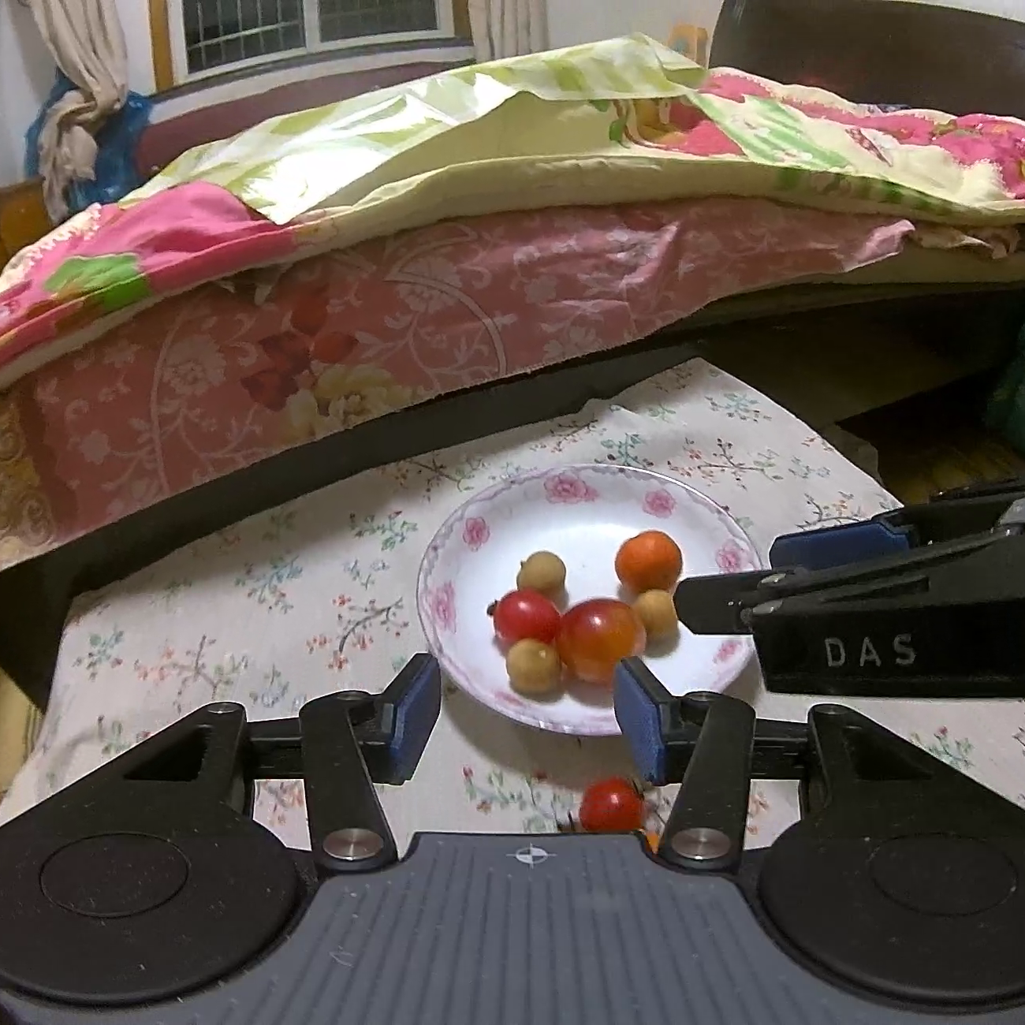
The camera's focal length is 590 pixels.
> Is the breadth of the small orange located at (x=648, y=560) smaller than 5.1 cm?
yep
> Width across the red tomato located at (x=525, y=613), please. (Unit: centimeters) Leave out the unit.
3.3
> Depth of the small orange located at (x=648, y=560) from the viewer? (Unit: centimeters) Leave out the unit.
30.2
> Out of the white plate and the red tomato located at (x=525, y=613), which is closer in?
red tomato
